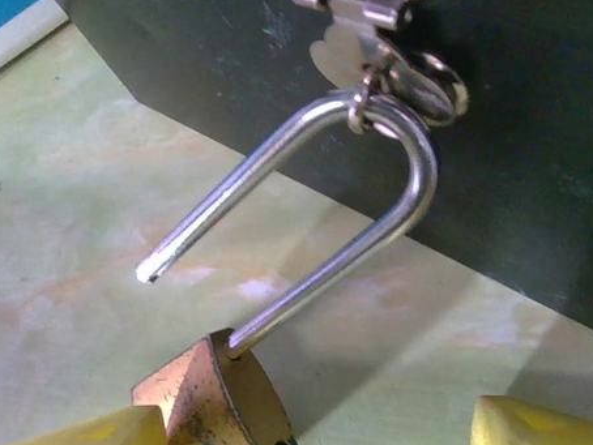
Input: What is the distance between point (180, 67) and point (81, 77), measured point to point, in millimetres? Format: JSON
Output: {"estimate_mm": 86}
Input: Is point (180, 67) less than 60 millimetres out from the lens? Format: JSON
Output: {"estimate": false}
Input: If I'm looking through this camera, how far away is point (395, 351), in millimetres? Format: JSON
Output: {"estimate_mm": 107}
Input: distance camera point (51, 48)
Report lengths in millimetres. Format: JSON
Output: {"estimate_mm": 205}
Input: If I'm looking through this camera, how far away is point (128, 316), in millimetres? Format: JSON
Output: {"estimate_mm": 132}
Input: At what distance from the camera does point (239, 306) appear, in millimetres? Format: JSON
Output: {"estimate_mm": 124}
